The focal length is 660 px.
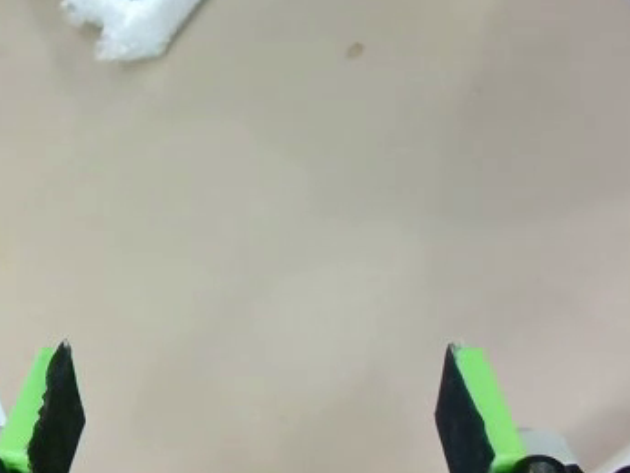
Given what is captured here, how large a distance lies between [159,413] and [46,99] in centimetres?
26.1

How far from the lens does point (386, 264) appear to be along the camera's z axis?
1.475 ft

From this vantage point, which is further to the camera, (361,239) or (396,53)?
(396,53)

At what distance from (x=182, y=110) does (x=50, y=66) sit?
0.124 meters

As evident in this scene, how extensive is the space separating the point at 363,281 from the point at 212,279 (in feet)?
0.337

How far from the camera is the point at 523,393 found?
16.75 inches

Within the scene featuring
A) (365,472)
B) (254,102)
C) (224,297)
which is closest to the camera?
(365,472)

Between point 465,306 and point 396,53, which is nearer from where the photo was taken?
point 465,306

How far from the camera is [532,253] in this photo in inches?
17.64

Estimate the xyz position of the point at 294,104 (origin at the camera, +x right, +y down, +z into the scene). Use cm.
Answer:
(-1.5, -9.7, 48.0)

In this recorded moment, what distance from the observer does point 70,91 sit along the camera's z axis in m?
0.488

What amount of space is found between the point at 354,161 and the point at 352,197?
0.027m

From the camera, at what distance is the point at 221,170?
468 millimetres

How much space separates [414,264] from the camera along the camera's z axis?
44.9 centimetres

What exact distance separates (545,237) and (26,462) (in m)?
0.409

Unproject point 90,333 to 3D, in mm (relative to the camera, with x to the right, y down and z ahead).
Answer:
(-155, 70, 441)

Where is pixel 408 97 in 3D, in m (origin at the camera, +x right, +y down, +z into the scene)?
(0.070, -0.101, 0.478)

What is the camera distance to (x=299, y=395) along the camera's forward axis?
42.9 centimetres

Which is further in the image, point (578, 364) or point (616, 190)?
point (616, 190)

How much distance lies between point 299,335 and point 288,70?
0.197m

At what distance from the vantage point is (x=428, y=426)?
0.423m

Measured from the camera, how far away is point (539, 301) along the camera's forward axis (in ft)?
1.444

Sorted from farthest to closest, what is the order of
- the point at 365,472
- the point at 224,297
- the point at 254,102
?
the point at 254,102 > the point at 224,297 > the point at 365,472
